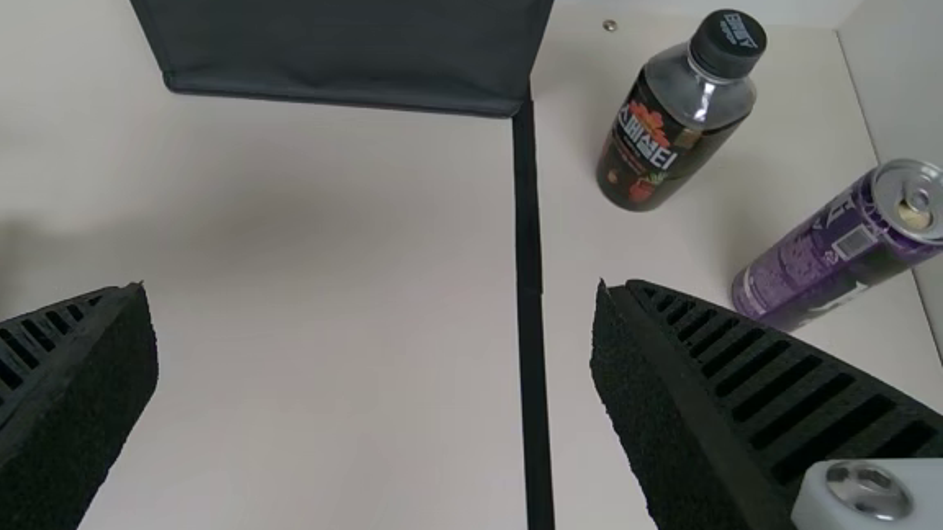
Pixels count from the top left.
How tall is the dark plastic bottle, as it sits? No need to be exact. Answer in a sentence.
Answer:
I'd say 16 centimeters.
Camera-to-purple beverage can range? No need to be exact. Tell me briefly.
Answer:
Depth: 35 centimeters.
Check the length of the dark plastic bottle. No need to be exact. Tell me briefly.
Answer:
Approximately 16 centimeters.
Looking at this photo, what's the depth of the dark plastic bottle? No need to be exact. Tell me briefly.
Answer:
Estimated at 40 centimeters.
